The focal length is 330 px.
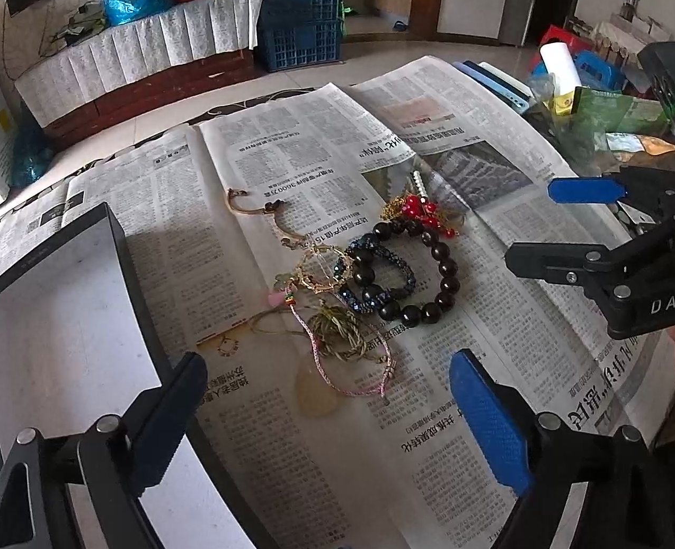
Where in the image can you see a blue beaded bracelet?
(385, 271)

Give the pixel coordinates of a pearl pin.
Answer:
(417, 210)

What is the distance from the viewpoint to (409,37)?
199.5 centimetres

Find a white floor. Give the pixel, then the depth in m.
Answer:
[65,324], 0.195 m

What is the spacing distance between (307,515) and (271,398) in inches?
2.95

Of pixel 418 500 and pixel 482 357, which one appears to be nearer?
pixel 418 500

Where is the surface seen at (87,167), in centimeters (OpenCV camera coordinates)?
(-32.5, -13.9, 31.7)

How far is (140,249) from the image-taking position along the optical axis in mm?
243

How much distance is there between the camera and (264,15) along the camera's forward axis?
1165 mm

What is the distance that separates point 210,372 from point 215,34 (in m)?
1.530

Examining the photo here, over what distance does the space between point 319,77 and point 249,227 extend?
150.0 cm

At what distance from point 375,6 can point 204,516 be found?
3482 mm

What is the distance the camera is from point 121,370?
7.16 inches

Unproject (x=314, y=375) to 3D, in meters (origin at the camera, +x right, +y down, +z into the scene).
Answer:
(-0.013, 0.062, 0.193)

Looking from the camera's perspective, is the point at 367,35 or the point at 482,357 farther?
the point at 367,35

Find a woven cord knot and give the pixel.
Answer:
(335, 330)

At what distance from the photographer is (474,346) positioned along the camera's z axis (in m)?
0.205

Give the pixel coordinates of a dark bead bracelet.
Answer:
(428,274)

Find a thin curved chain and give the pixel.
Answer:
(258, 210)

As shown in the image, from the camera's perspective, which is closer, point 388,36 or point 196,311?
point 196,311

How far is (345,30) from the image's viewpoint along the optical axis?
199.5cm

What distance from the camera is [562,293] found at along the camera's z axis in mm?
225

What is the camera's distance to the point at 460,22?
1.888 m
